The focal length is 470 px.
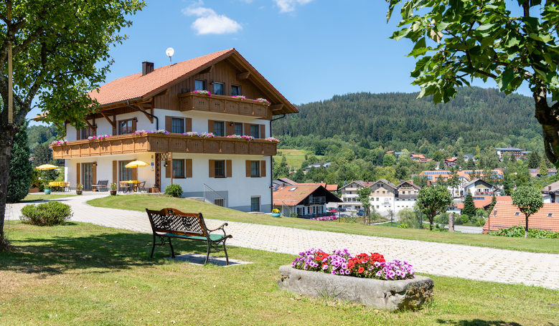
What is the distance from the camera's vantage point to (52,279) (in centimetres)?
686

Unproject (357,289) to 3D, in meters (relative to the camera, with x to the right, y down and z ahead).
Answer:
(1.00, 1.62, 5.96)

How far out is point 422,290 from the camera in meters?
5.98

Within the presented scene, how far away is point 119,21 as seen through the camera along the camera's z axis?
11320 millimetres

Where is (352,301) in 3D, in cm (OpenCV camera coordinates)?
(94, 178, 597)

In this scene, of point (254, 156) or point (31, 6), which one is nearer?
point (31, 6)

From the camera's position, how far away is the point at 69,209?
15383mm

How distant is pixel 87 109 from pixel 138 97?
18.4 meters

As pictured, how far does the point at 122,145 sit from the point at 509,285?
1067 inches

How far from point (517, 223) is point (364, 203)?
18621mm

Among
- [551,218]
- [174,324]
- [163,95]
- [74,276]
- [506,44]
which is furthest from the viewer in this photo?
[551,218]

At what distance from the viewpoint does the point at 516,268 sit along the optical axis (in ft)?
31.6

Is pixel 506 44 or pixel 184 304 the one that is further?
pixel 184 304

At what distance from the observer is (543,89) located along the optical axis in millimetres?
3760

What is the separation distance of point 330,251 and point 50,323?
7424 millimetres

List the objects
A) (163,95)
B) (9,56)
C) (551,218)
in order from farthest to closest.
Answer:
(551,218)
(163,95)
(9,56)

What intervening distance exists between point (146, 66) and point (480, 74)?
3836 cm

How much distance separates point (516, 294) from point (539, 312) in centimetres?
109

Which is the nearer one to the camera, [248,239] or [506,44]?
[506,44]

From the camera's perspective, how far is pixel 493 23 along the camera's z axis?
10.4ft

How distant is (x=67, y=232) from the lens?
12.9 m

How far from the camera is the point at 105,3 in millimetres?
10492

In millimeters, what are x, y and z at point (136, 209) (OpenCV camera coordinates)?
(-6681, 2182, 21828)
